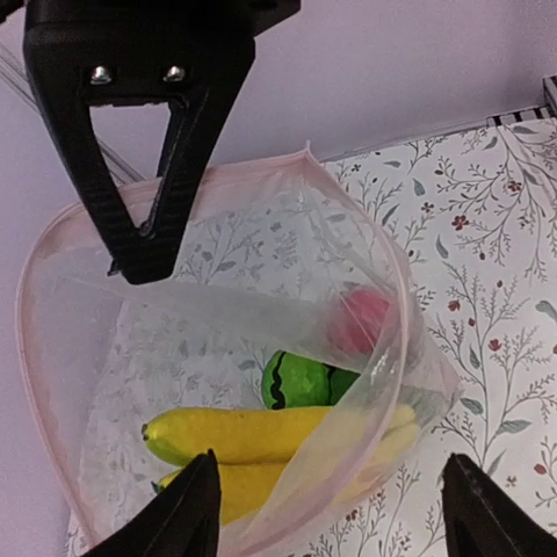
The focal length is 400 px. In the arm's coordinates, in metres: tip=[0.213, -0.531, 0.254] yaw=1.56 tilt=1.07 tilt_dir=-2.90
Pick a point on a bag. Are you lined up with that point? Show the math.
Bag: pixel (280, 255)
Going straight down, the gripper lands at: (456, 485)
Error right in the picture ~ -0.184 m
Error up in the picture ~ 0.282 m
Picture right, in the arm's axes = (cos(yaw), sin(yaw)) = (cos(1.56), sin(1.56)) = (0.011, 1.000)
Picture up, in the arm's axes = (-sin(yaw), cos(yaw)) = (-1.000, 0.011)
Move = error right * picture right + error up * picture up = -0.184 * (0.011, 1.000) + 0.282 * (-1.000, 0.011) = (-0.284, -0.181) m
Goal = tip + move = (0.213, -0.531) + (-0.284, -0.181) = (-0.071, -0.712) m
Distance to move = sqrt((-0.284)**2 + (-0.181)**2) = 0.337 m
Lined up (within 0.02 m)? 0.337 >= 0.02, so no
